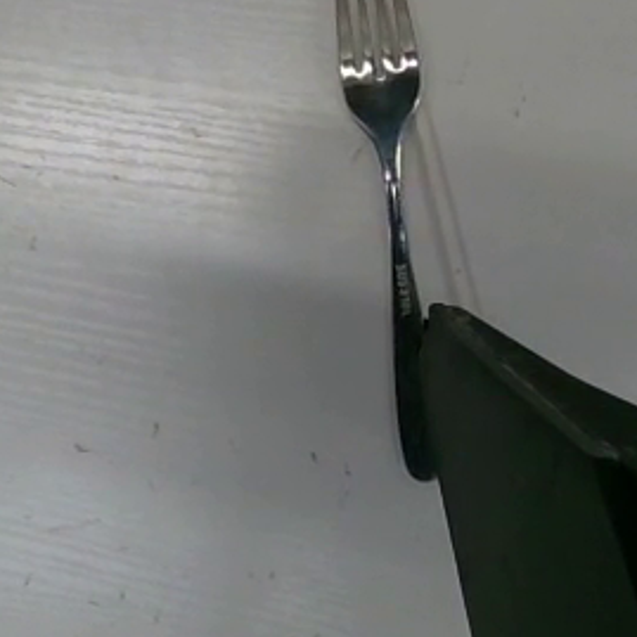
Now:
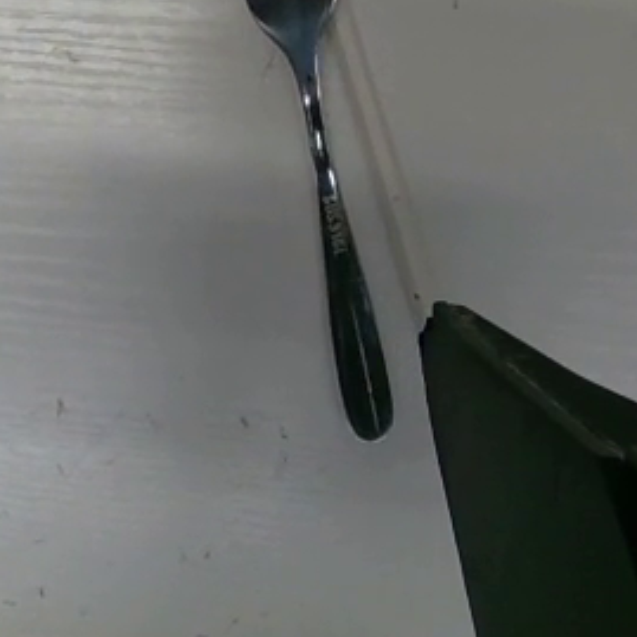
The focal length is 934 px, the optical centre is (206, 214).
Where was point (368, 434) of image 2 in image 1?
[421, 475]
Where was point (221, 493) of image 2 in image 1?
[288, 519]
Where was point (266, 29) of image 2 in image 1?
[358, 122]
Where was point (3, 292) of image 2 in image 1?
[118, 324]
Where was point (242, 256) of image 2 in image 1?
[324, 311]
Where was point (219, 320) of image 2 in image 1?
[299, 364]
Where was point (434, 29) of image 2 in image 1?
[498, 132]
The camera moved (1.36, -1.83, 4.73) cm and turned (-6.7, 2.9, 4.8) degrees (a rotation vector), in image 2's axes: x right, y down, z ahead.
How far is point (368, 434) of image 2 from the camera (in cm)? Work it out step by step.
Match in image 1: (421, 475)
Lens distortion: small
With the camera's turn undone = (421, 475) rotated by (6.7, -2.9, -4.8) degrees = (383, 342)
Disparity in y = 342 − 434 = -92 px
Pixels from centre = 342 − 214 = 128 px
Depth = (focal length × move down − pixels from centre × move ahead) / disparity = (934 × (-1.83) − 128 × 4.73) / (-92) = (-1709.22 − 605.44) / (-92) = -2314.66 / (-92) = 25.2 cm
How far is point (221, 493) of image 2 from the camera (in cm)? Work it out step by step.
Match in image 1: (288, 519)
Lens distortion: small
With the camera's turn undone = (288, 519) rotated by (6.7, -2.9, -4.8) degrees = (259, 396)
Disparity in y = 396 − 493 = -97 px
Pixels from centre = 396 − 214 = 182 px
Depth = (focal length × move down − pixels from centre × move ahead) / disparity = (934 × (-1.83) − 182 × 4.73) / (-97) = (-1709.22 − 860.86) / (-97) = -2570.08 / (-97) = 26.5 cm
